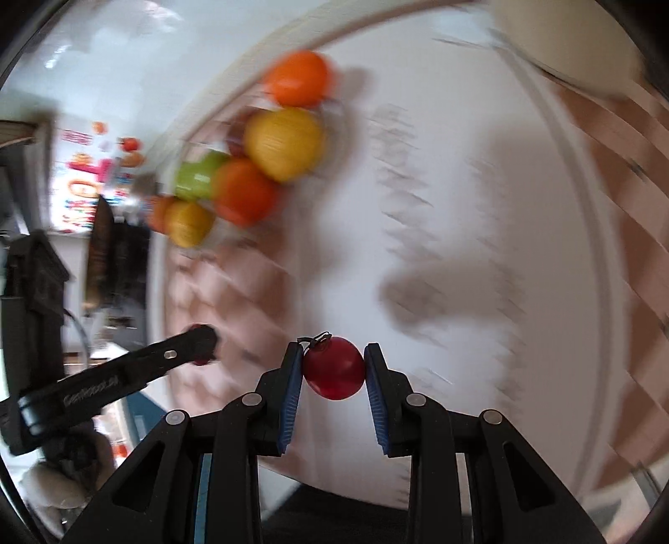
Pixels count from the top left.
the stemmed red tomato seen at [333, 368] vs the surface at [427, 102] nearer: the stemmed red tomato seen at [333, 368]
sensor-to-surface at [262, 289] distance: 10 in
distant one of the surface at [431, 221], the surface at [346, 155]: the surface at [346, 155]
